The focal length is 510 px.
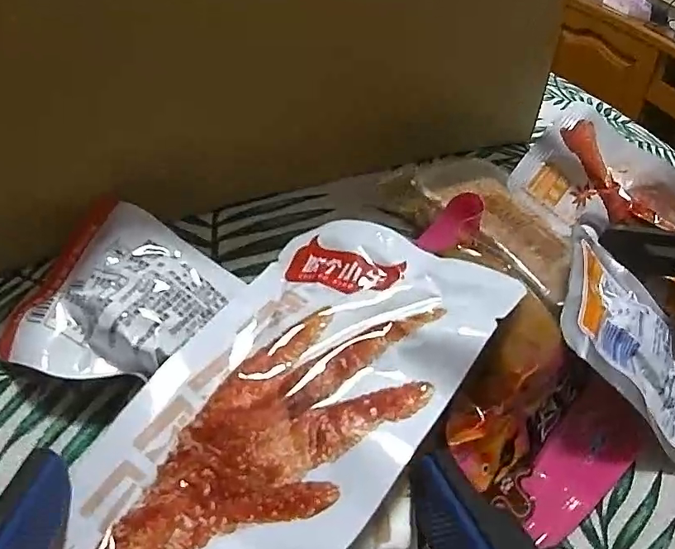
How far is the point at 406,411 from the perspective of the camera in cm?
10.7

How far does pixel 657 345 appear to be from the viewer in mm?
145

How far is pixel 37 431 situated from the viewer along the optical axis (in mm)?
118

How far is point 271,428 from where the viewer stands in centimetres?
10.3

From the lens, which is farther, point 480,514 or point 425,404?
point 425,404

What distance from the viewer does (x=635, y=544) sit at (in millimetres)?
114

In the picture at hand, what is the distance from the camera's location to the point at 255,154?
19.1 centimetres

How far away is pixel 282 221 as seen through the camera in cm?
20.0

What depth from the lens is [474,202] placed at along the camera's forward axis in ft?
0.588

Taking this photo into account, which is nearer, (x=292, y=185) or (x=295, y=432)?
(x=295, y=432)

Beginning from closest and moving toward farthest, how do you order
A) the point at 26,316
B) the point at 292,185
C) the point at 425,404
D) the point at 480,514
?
the point at 480,514, the point at 425,404, the point at 26,316, the point at 292,185

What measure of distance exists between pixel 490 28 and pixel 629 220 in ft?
0.343

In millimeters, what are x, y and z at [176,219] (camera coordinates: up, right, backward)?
(22, -63, -192)

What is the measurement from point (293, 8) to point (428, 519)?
0.516 feet

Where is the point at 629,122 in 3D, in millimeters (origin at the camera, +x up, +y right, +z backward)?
(132, 256, -370)

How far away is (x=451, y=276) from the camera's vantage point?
0.137 m

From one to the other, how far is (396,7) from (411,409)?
0.150 m

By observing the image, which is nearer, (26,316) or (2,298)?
(26,316)

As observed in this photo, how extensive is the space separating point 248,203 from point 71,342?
102mm

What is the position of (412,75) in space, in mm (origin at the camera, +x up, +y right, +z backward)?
(85, 35, -206)

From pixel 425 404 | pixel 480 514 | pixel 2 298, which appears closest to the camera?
pixel 480 514

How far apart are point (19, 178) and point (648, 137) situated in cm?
43.3

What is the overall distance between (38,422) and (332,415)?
0.279 ft
